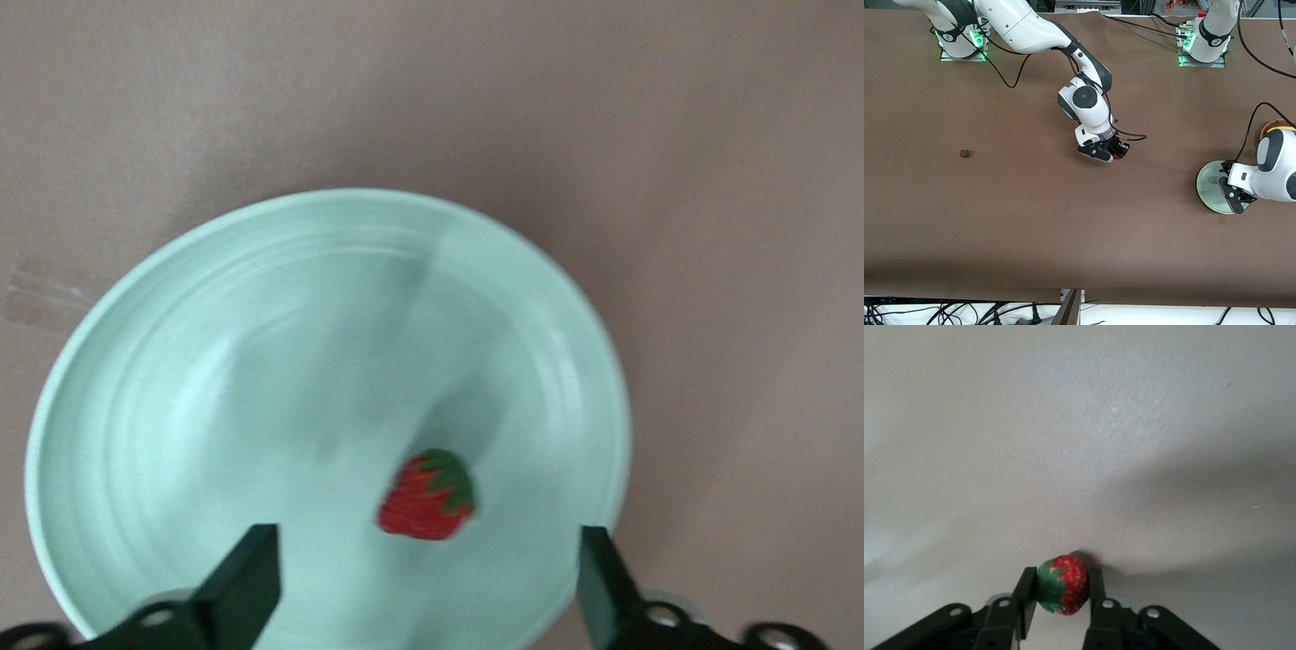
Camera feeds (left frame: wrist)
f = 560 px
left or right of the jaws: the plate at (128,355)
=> Relative to my fingers, the plate at (128,355) is on my left.
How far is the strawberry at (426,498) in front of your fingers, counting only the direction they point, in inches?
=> Projected onto the approach axis, the distance from the fingertips to the strawberry at (426,498) comes to 1.2 in.
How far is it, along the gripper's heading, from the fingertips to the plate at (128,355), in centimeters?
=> The approach depth from the fingertips to the plate at (128,355) is about 1.6 cm.
